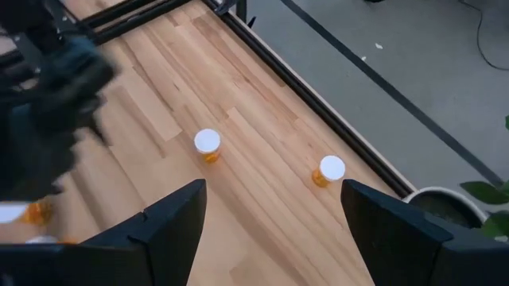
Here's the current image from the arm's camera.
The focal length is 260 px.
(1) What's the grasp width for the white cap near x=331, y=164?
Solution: Approximately 4.4 cm.
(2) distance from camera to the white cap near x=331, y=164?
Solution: About 45.4 cm from the camera.
